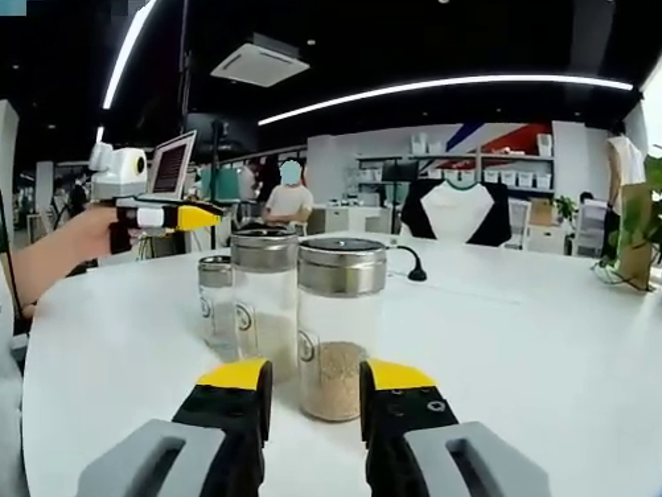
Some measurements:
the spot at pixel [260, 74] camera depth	3.04 m
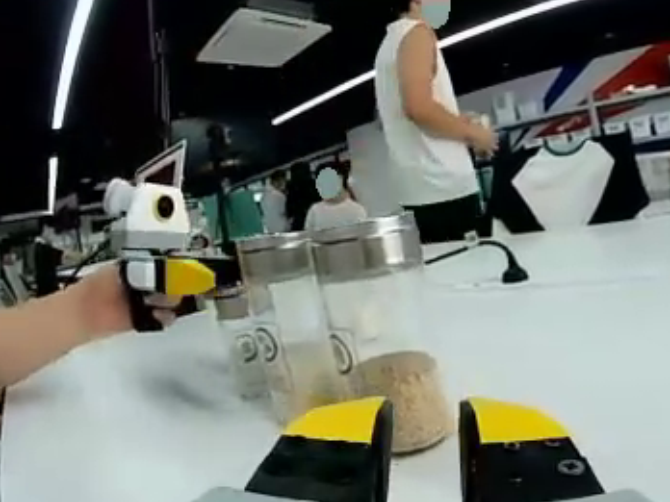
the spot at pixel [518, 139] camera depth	4.89 m
